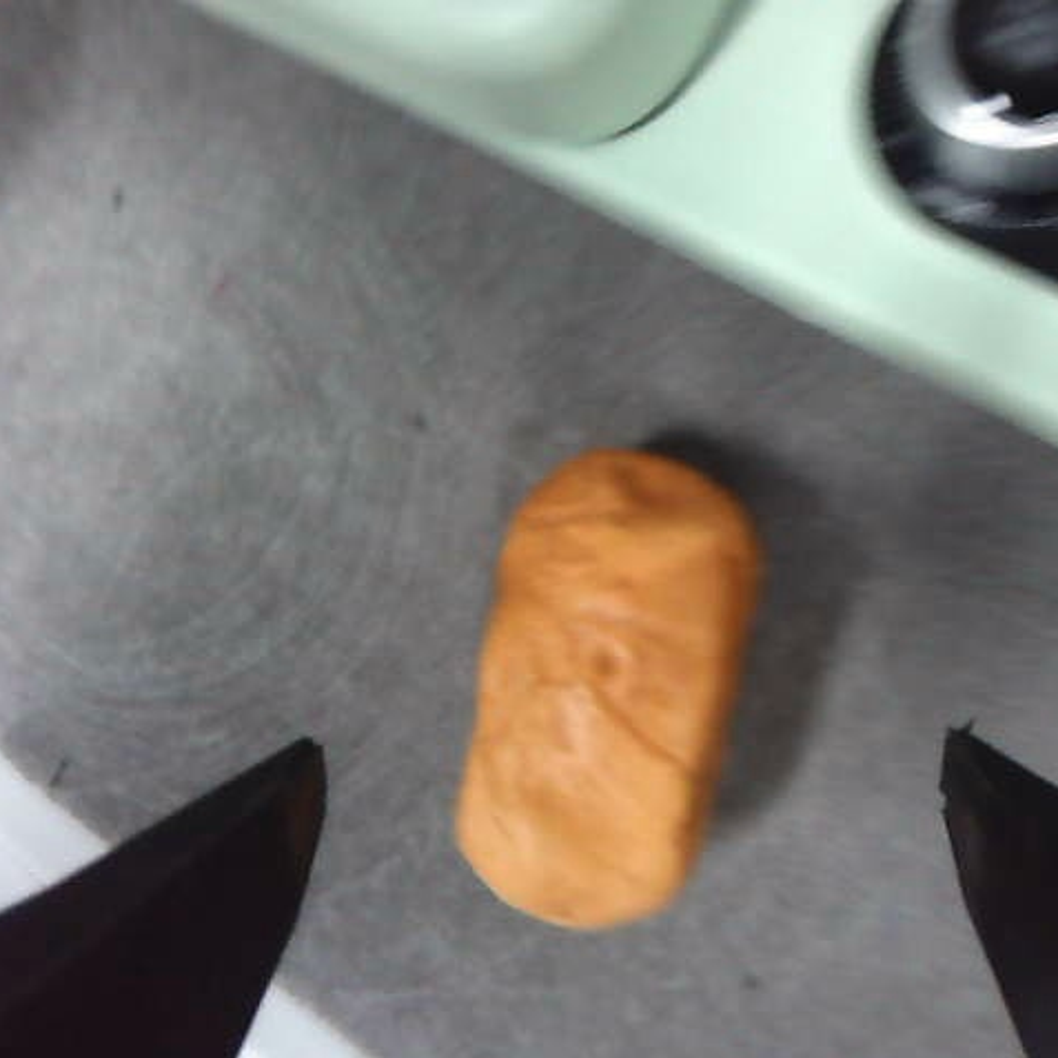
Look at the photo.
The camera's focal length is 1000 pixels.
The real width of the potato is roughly 2 inches.
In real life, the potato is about 4 inches long.
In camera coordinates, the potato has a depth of 7 inches.
